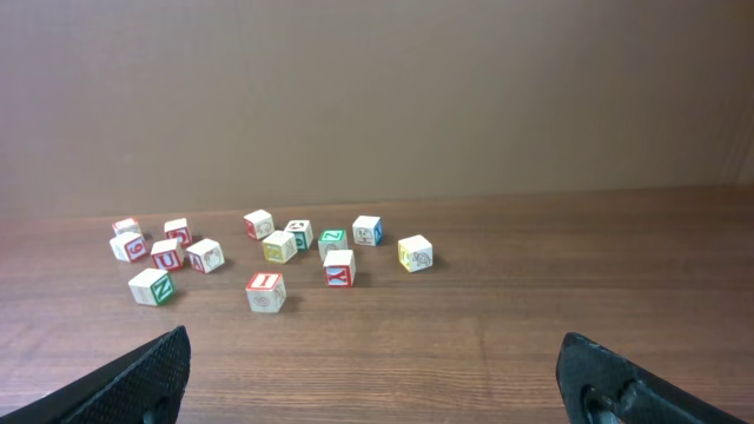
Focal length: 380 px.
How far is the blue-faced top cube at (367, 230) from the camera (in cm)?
51.1
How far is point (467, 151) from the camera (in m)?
0.601
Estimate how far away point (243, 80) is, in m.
0.571
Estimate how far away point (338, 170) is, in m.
0.626
